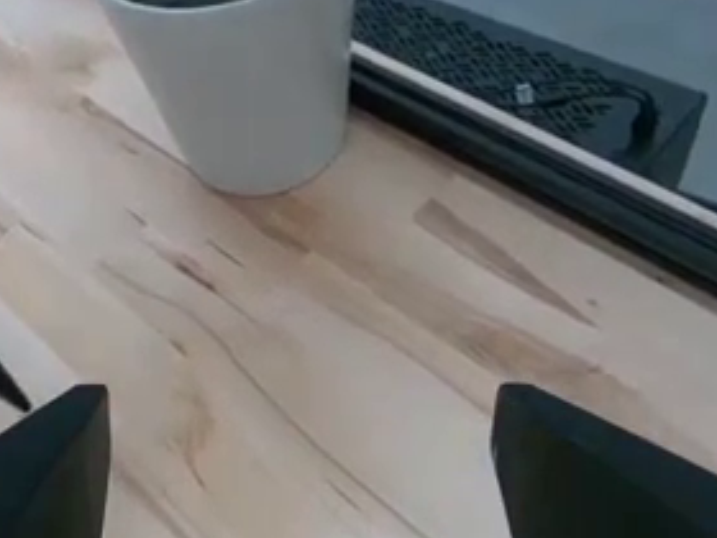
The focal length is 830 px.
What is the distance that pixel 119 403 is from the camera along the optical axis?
392 mm

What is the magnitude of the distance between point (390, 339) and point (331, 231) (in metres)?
0.07

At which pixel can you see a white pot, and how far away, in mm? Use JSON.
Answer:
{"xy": [234, 16], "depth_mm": 351}

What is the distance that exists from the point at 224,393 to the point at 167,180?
150mm

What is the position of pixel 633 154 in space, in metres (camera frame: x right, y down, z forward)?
(0.252, -0.107, 0.836)

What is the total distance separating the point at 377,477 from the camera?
0.36 meters

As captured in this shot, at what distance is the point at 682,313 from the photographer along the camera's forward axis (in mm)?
407

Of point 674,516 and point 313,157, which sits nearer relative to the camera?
point 674,516

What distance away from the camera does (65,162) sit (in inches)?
19.62

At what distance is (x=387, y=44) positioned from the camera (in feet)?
3.17

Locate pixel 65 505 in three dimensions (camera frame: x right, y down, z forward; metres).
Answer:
(-0.030, 0.025, 0.083)

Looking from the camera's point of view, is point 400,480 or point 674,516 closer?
point 674,516

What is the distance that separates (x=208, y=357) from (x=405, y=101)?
7.26 inches

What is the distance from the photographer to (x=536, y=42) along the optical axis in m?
0.94

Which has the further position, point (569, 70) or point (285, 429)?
point (569, 70)

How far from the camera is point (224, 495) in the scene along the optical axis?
0.36 m

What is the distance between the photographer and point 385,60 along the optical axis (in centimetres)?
51.3

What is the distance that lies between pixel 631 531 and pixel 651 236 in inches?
14.07
